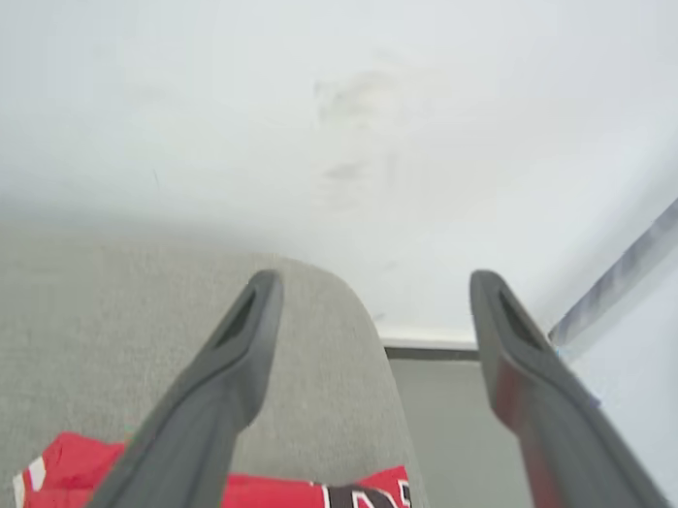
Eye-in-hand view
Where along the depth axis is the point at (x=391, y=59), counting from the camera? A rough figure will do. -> 0.47 metres
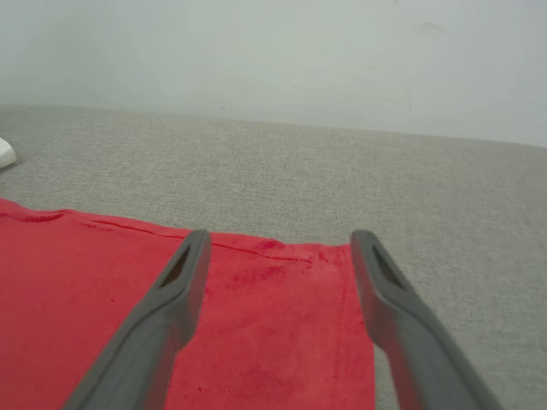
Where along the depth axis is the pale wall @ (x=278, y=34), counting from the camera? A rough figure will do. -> 0.47 metres
